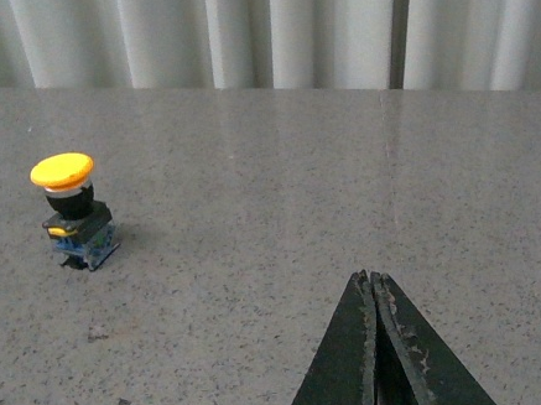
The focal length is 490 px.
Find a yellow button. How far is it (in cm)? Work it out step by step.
Pixel: (62, 171)
Edges: (31, 171), (90, 171)
Apparent size = 90 − 31 = 59 px
Actual size ≈ 3.7 cm
Depth = focal length × actual size / apparent size = 490 × 3.7 / 59 = 30.7 cm
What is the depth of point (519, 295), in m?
0.319
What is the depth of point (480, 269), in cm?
34.2
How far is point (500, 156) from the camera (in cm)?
48.6
